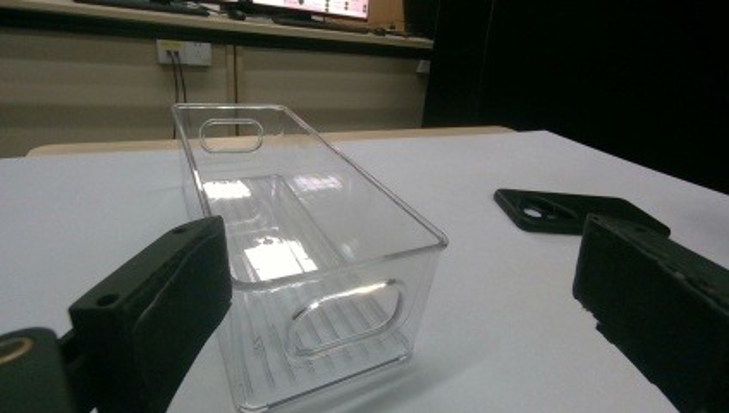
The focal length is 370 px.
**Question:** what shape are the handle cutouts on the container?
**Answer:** They're elongated ovals with rounded ends.

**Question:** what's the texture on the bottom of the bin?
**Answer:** parallel raised ridges

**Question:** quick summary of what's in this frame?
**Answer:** A clear plastic bin and a dark phone sit on a white table between two black gripper fingers, with a desk and a lit screen in the background.

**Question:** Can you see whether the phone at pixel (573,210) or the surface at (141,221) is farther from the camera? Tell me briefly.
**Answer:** That's the phone at pixel (573,210).

